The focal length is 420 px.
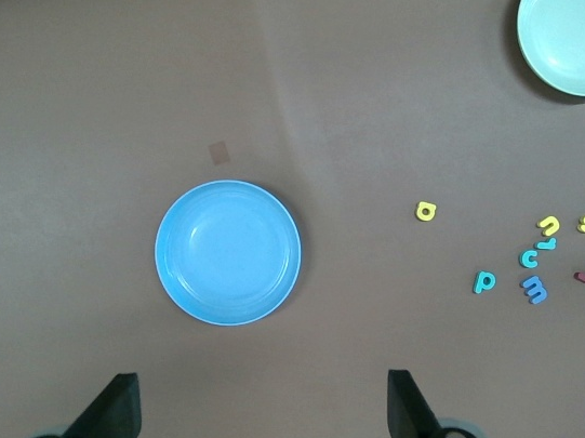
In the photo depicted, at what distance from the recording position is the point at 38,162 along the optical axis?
0.583 metres

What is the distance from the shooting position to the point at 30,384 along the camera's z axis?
594mm

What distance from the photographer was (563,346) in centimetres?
59.6

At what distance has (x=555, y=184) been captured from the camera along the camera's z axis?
588 mm

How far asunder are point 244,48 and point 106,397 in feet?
1.759

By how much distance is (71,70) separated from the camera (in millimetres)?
578

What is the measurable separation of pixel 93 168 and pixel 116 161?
0.109 ft

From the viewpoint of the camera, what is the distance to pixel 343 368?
1.954 ft

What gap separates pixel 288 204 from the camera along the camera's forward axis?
0.587 m

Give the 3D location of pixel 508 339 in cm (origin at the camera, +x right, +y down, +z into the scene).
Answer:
(30.9, 17.2, 59.5)

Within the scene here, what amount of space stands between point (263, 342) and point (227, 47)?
1.365ft

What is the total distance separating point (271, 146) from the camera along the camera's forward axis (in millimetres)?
584

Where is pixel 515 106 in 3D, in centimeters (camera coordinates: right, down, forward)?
(31.2, -15.8, 58.4)

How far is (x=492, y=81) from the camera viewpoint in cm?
58.3

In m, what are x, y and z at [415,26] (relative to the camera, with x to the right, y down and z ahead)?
(0.171, -0.267, 0.579)

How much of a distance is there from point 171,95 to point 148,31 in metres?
0.093

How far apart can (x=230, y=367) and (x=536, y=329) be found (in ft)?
1.447

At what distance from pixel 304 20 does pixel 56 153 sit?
392mm
